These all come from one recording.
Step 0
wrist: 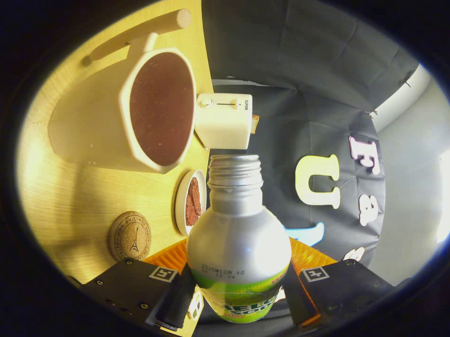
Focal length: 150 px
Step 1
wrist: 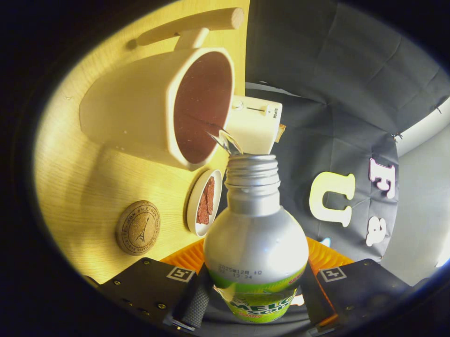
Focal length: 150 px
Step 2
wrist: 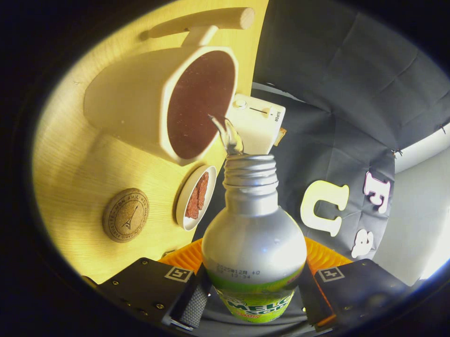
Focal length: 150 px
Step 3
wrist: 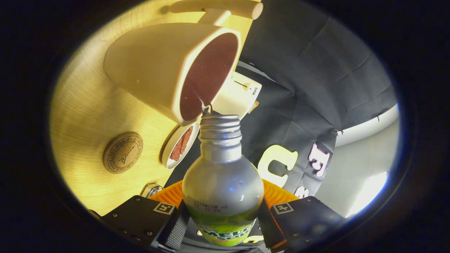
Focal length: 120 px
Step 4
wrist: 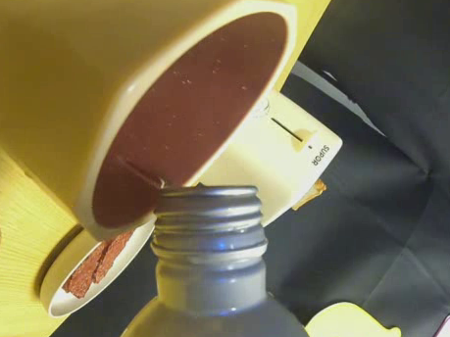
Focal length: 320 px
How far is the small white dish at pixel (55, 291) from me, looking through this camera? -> ~27.0 cm
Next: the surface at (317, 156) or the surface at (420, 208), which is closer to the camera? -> the surface at (317, 156)
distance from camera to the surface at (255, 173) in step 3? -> ~8.6 cm
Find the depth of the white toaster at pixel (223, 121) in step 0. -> ~34.3 cm
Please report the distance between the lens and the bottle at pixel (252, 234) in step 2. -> ~7.2 cm
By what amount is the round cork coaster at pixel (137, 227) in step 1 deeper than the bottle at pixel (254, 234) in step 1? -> ~9.5 cm
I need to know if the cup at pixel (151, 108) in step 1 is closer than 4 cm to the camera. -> no
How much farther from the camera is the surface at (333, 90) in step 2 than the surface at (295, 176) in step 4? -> 27.6 cm
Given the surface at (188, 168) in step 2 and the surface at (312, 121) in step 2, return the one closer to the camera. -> the surface at (188, 168) in step 2
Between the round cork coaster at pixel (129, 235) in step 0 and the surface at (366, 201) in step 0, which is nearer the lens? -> the round cork coaster at pixel (129, 235) in step 0
